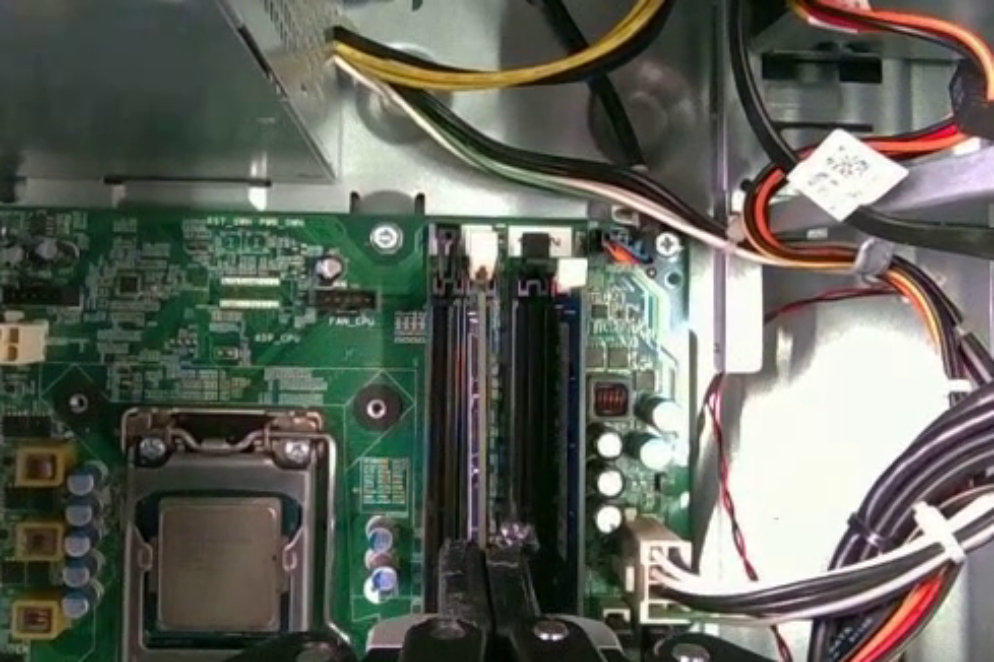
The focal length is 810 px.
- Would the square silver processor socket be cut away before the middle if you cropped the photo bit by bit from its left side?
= yes
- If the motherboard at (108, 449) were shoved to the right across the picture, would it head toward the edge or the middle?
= the middle
